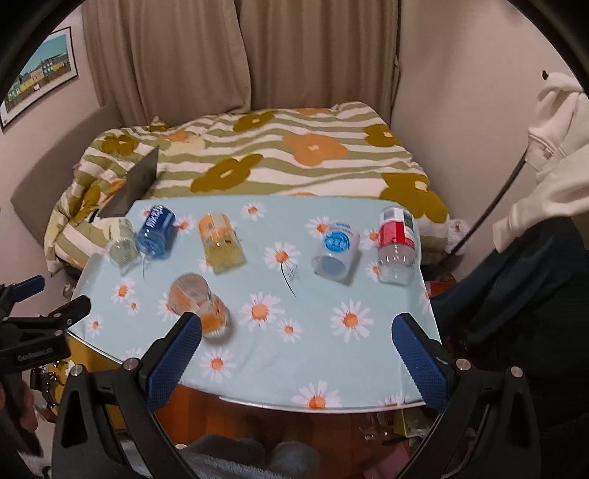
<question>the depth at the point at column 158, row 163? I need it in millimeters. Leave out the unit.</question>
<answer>951</answer>
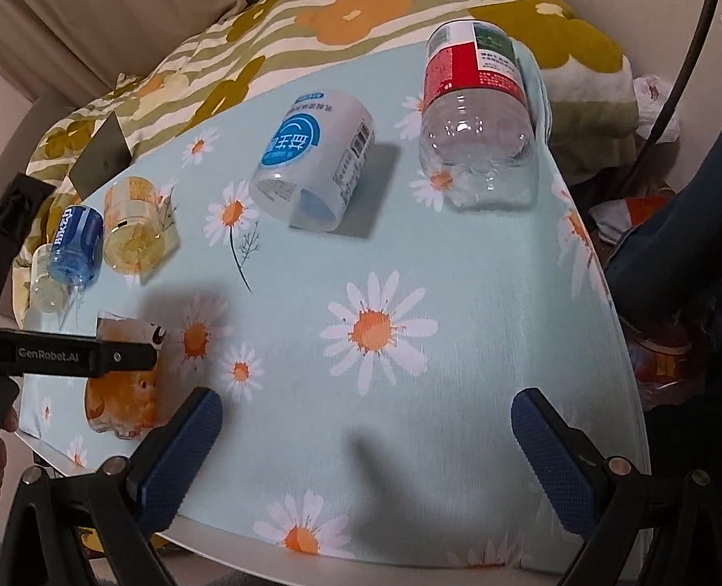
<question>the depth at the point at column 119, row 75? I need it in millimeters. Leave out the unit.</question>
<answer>1187</answer>
